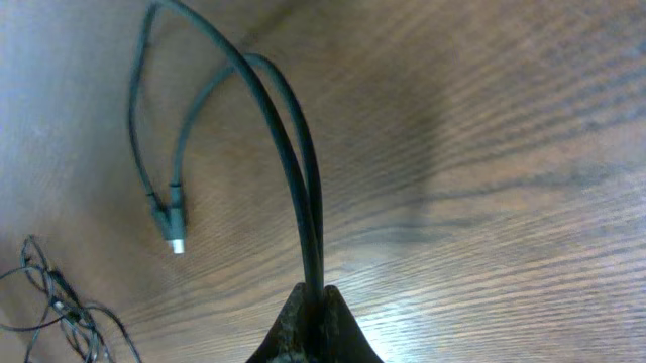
Camera-wise, pixel (366, 289) or pixel (537, 108), which is closer?
pixel (537, 108)
What's the camera's distance to pixel (256, 109), in centimetres? No need to be exact. Say it as you would aloud.
fifteen centimetres
I want to know how far pixel (86, 74) is from the camera. Report lengths in centimetres. No need to be exact. Say it as you would aloud.
twenty-three centimetres
What's the depth of pixel (387, 297) in this frame, in centimetres? No need to be exact. Say it as you would aloud.
fourteen centimetres
Which is the more faraway one, pixel (591, 198) or pixel (363, 169)?
pixel (363, 169)
